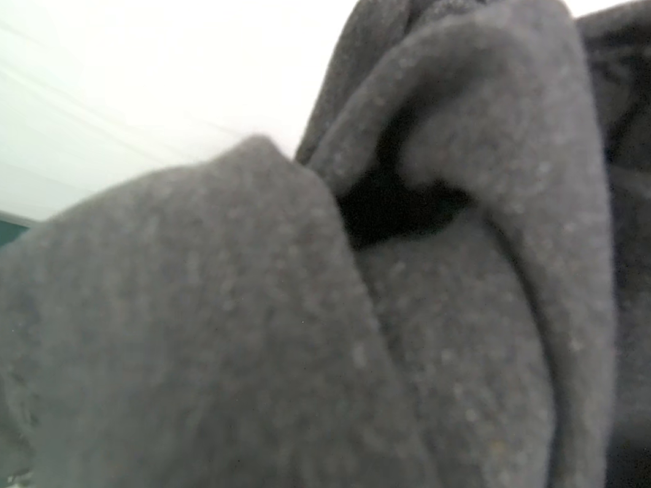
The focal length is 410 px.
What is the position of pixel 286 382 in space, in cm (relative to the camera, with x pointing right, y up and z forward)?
(-0.5, -2.0, 6.4)

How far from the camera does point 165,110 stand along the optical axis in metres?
0.404

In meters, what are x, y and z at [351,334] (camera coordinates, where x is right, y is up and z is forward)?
(0.005, -0.013, 0.065)

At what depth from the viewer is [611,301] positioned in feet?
0.177

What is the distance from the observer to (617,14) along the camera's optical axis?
0.195 ft

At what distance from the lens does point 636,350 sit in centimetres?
5.7

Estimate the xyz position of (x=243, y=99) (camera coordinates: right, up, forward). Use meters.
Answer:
(-0.072, 0.125, 0.396)

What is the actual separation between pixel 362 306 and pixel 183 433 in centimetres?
3.2

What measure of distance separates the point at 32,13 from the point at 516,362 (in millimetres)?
429

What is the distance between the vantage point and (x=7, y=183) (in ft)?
1.531

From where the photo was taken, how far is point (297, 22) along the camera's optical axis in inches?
13.93

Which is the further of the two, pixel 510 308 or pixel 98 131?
pixel 98 131

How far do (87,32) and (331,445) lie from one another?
40.0cm

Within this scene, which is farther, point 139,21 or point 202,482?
point 139,21

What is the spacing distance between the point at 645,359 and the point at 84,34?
42.6cm

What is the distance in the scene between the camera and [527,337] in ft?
0.193

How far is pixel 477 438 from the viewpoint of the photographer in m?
0.060

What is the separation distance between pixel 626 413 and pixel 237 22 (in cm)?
37.4

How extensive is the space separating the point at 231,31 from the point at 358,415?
361mm

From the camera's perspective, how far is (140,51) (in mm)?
371
